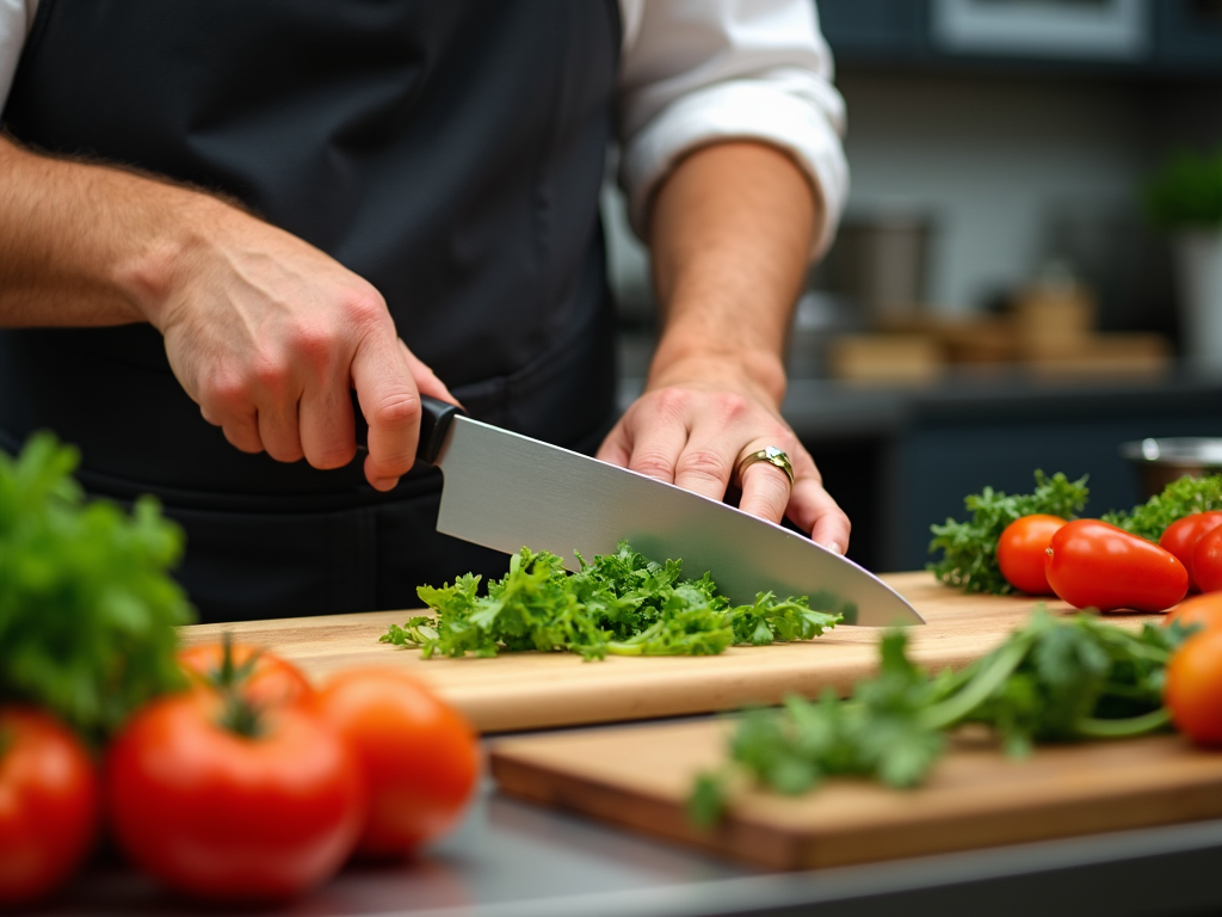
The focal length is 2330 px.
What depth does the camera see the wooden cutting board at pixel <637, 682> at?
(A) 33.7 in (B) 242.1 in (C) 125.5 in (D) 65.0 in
(A) 33.7 in
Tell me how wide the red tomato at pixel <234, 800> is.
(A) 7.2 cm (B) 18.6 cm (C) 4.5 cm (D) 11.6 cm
(A) 7.2 cm
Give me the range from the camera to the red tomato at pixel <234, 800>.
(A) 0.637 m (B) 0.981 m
(A) 0.637 m
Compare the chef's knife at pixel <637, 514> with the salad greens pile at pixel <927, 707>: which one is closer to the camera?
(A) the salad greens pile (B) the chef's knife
(A) the salad greens pile
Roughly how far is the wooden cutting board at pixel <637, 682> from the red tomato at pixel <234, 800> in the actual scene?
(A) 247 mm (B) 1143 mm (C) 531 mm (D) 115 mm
(A) 247 mm
